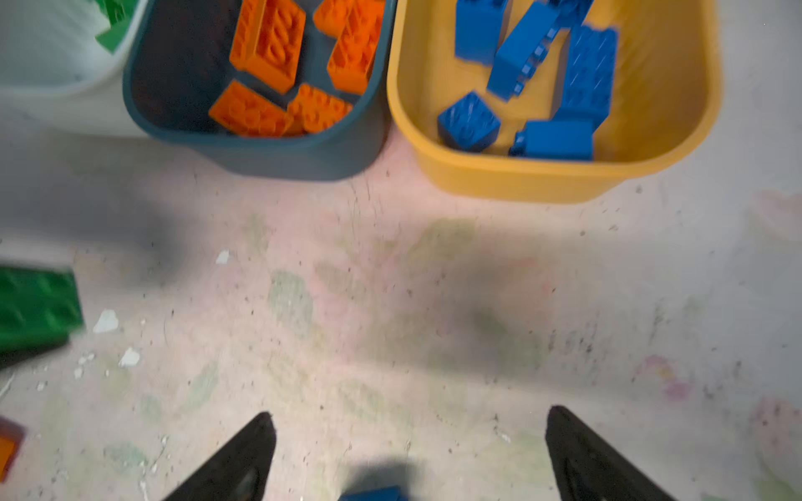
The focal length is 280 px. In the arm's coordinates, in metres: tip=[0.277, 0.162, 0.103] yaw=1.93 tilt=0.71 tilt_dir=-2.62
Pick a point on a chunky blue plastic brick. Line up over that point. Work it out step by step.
Chunky blue plastic brick: pixel (583, 92)
Spot straight below the gripper: (424, 378)
Error right in the image ≈ 0.109 m
Error up in the image ≈ 0.172 m
Image right, in the arm's axes = (cos(yaw), sin(yaw)) = (cos(1.93), sin(1.93)) = (-0.352, 0.936)
Image up, in the arm's axes = (-sin(yaw), cos(yaw)) = (-0.936, -0.352)
Move = error right × image right + error up × image up = 0.109 × (-0.352, 0.936) + 0.172 × (-0.936, -0.352) = (-0.199, 0.041) m
Goal = tip + move = (0.277, 0.162) + (-0.199, 0.041) = (0.078, 0.203) m
Distance to move = √((-0.199)² + 0.041²) = 0.203 m
Lined up to begin with (within 0.02 m)? 0.203 ≥ 0.02, so no
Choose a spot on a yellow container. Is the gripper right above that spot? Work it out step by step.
Yellow container: pixel (666, 92)
Spot straight below the gripper: (424, 378)
Error right in the image ≈ 0.145 m
Error up in the image ≈ 0.154 m
Image right, in the arm's axes = (cos(yaw), sin(yaw)) = (cos(1.93), sin(1.93)) = (-0.352, 0.936)
Image up, in the arm's axes = (-sin(yaw), cos(yaw)) = (-0.936, -0.352)
Move = error right × image right + error up × image up = 0.145 × (-0.352, 0.936) + 0.154 × (-0.936, -0.352) = (-0.195, 0.082) m
Goal = tip + move = (0.277, 0.162) + (-0.195, 0.082) = (0.082, 0.244) m
Distance to move = √((-0.195)² + 0.082²) = 0.212 m
Lined up (within 0.02 m)? 0.212 ≥ 0.02, so no
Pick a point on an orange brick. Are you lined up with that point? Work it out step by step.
Orange brick: pixel (352, 59)
Spot straight below the gripper: (424, 378)
Error right in the image ≈ -0.050 m
Error up in the image ≈ 0.219 m
Image right, in the arm's axes = (cos(yaw), sin(yaw)) = (cos(1.93), sin(1.93)) = (-0.352, 0.936)
Image up, in the arm's axes = (-sin(yaw), cos(yaw)) = (-0.936, -0.352)
Move = error right × image right + error up × image up = -0.050 × (-0.352, 0.936) + 0.219 × (-0.936, -0.352) = (-0.187, -0.124) m
Goal = tip + move = (0.277, 0.162) + (-0.187, -0.124) = (0.090, 0.038) m
Distance to move = √((-0.187)² + (-0.124)²) = 0.224 m
Lined up (within 0.02 m)? 0.224 ≥ 0.02, so no
